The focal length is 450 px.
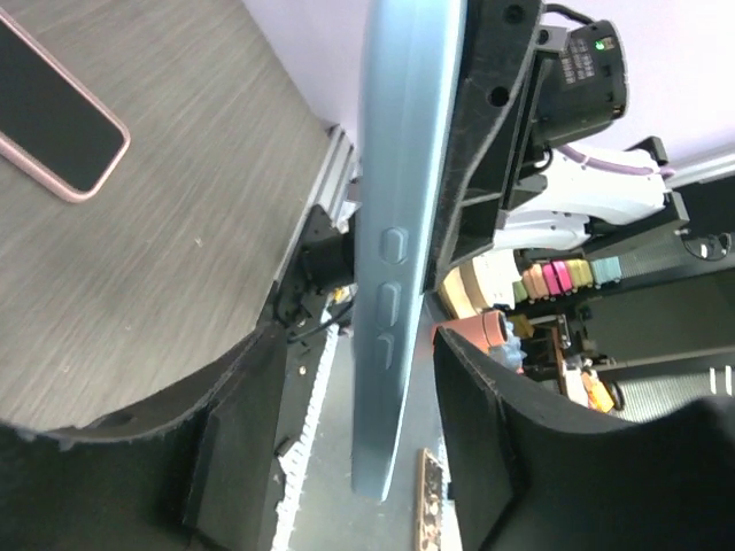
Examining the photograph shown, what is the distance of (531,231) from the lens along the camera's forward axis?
0.479m

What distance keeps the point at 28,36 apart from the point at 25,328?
0.204m

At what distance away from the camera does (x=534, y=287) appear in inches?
183.41

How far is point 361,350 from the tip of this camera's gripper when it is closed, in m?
0.043

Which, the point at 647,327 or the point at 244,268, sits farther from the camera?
the point at 647,327

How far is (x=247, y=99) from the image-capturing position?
545 mm

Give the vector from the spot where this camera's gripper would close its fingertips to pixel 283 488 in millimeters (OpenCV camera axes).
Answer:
(-13, 22, -64)

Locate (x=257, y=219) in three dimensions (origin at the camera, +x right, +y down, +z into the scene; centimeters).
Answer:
(-12.4, -6.5, 50.3)

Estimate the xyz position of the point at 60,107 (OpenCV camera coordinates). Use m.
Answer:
(-0.218, -0.121, 0.315)

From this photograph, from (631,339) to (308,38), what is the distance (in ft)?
14.863

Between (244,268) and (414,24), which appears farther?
(244,268)

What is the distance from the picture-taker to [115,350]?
1.048 feet

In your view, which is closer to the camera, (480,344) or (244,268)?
(244,268)

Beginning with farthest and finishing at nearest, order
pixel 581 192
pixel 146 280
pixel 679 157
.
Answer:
pixel 679 157, pixel 581 192, pixel 146 280

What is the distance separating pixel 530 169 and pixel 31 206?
340 mm

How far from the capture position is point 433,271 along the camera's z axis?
14.2 centimetres

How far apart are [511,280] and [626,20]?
2.551 feet

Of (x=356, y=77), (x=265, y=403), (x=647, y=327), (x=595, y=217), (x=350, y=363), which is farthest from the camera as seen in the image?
(x=647, y=327)

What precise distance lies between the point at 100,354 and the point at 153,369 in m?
0.043

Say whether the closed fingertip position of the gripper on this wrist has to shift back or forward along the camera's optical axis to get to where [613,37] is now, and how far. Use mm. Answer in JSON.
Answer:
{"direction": "forward", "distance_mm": 87}

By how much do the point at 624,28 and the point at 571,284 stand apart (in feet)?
14.320

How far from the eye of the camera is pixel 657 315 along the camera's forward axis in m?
4.287

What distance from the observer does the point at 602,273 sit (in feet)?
14.570

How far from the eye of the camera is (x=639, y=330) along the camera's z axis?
427.0 centimetres

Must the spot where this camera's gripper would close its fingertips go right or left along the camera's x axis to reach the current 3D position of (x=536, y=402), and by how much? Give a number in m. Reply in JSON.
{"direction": "right", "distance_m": 0.033}

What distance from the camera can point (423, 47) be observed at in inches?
2.39

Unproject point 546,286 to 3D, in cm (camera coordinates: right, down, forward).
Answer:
(182.1, 8.6, 461.9)
